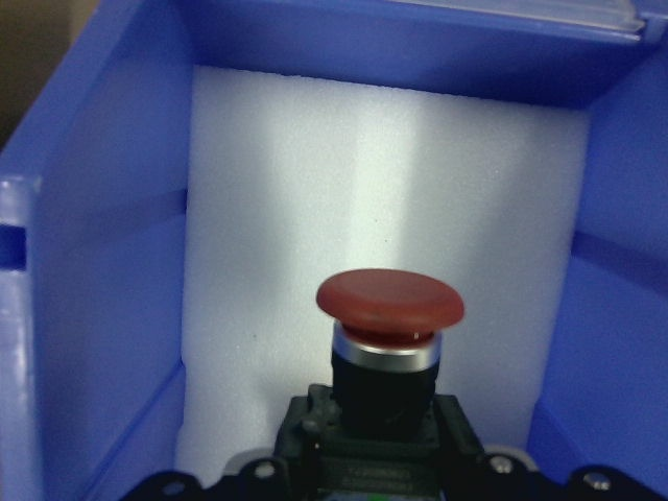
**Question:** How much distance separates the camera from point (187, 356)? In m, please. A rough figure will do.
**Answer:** It's roughly 0.23 m from the lens.

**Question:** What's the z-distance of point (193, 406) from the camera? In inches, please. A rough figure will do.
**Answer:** 9 in.

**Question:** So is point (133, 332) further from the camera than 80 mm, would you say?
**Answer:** Yes

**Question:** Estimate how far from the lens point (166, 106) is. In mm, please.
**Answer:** 180 mm from the camera.

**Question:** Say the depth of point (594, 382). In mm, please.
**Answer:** I'd estimate 198 mm.

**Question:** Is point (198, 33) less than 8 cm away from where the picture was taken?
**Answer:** No

